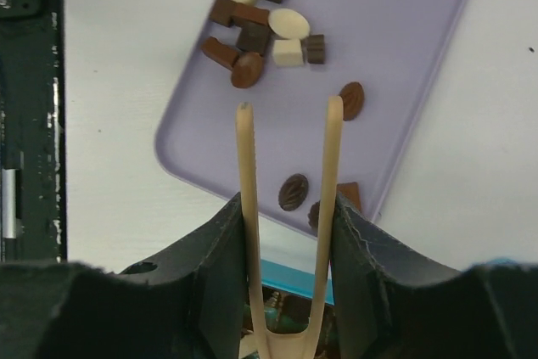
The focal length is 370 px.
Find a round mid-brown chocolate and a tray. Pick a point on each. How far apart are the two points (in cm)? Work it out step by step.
Round mid-brown chocolate: at (248, 68), depth ≈ 33.5 cm
Tray: at (383, 7), depth ≈ 34.8 cm
Difference in the image plane ≈ 14.1 cm
Depth difference = 34.8 − 33.5 = 1.3 cm
Distance = √(difference in the image plane² + depth difference²) = √(14.1² + 1.3²) = 14.2 cm
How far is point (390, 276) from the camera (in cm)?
6.5
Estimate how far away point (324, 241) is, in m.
0.12
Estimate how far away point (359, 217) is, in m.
0.11
